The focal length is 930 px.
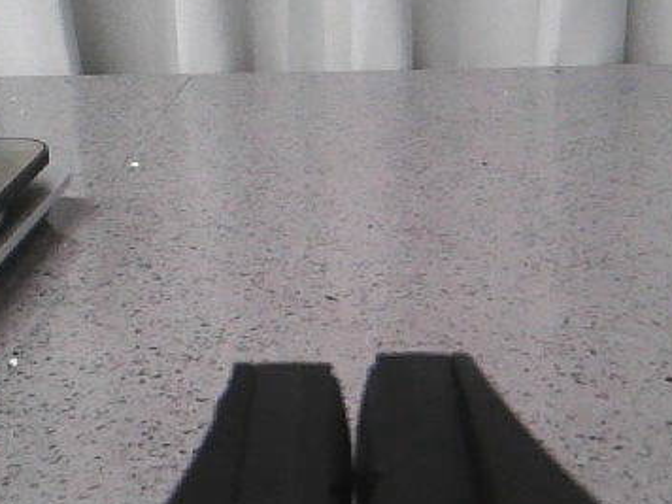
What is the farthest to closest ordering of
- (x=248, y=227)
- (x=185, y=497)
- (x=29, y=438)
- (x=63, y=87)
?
(x=63, y=87) > (x=248, y=227) > (x=29, y=438) > (x=185, y=497)

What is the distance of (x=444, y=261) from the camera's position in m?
0.407

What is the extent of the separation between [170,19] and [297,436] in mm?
677

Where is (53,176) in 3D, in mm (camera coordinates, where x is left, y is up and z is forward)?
(138, 37, 452)

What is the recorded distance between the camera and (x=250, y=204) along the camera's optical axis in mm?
469

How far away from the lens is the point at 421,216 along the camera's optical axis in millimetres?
452

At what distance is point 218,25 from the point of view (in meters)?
0.716

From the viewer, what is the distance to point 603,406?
308 millimetres

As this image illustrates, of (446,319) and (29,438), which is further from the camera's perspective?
(446,319)

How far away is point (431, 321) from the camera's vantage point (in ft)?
1.181

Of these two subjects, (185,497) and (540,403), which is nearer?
(185,497)

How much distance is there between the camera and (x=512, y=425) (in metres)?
0.091

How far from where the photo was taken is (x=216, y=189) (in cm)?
48.8

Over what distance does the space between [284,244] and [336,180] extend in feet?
0.274

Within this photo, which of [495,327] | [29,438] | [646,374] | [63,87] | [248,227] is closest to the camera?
[29,438]

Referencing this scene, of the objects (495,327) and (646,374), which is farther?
(495,327)

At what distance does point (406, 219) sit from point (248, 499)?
1.215 feet

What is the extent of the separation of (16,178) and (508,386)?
237 millimetres

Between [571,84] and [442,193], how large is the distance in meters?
0.229

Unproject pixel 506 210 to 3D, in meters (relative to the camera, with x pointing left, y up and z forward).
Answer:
(-0.084, 0.020, 0.456)

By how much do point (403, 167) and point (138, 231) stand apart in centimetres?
15.4

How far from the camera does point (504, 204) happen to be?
18.14 inches

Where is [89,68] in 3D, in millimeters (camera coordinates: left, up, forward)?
(199, 148, 743)
